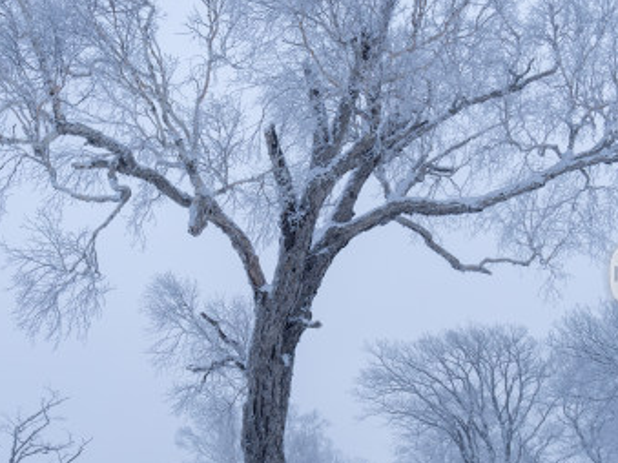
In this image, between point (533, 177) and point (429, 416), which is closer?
point (533, 177)

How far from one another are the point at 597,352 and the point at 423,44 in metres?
18.9

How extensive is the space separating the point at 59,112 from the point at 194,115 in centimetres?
158

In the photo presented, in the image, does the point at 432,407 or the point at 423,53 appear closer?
the point at 423,53

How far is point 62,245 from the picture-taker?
11.3m

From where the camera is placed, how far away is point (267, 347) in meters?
10.2

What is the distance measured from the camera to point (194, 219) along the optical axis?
10.0 m

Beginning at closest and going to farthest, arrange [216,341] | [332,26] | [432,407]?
1. [332,26]
2. [216,341]
3. [432,407]

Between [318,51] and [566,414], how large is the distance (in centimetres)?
2516

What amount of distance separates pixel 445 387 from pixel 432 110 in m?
22.5

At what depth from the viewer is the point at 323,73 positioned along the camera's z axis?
9.64 meters

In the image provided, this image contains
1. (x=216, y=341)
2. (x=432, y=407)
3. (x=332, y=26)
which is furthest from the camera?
(x=432, y=407)

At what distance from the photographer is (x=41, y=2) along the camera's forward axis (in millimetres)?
10223

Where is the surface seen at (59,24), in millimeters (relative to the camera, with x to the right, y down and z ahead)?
(-2866, -2365, 10028)

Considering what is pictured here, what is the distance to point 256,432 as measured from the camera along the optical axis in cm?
1001

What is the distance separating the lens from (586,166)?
1135 centimetres

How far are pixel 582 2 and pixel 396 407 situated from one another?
22.5 metres

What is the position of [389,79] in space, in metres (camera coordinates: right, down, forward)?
(0.87, -1.65, 9.62)

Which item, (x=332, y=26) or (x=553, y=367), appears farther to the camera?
(x=553, y=367)

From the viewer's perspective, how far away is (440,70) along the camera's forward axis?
32.2ft

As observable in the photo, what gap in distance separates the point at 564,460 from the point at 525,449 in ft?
6.42

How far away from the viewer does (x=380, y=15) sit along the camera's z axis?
9.83m

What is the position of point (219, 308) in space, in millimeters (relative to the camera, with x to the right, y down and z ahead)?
(-2164, 1877, 20910)
